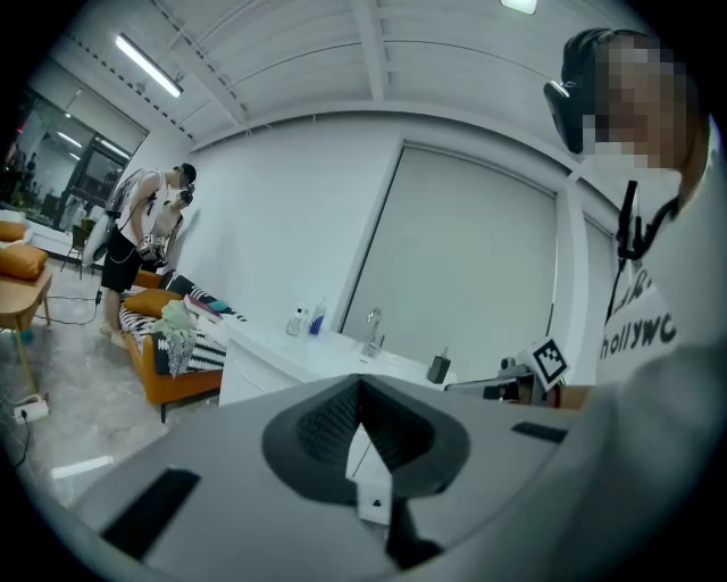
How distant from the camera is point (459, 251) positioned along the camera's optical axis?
1.103 metres

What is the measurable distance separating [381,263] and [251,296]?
0.969m

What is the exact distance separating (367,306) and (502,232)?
118.1cm

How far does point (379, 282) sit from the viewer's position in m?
1.170

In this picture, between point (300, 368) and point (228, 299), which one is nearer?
point (300, 368)

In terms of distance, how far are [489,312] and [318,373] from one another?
114.1cm

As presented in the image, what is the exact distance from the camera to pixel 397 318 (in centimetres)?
112.0

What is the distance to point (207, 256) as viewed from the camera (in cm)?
129.4

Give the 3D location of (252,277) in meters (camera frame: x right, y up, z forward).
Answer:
(-0.814, 0.093, 1.142)

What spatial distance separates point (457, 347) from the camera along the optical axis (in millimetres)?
1028

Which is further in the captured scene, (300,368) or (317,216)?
(317,216)

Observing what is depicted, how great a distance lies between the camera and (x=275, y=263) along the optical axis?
112.0 centimetres

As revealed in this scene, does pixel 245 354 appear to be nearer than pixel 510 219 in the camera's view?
Yes

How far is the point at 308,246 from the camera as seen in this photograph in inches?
42.91

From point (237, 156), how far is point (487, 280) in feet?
9.559

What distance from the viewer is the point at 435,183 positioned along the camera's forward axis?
1196mm

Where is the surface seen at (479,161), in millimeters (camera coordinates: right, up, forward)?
(1045, 1146, 1134)

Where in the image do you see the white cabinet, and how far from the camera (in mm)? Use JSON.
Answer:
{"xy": [256, 371], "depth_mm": 535}
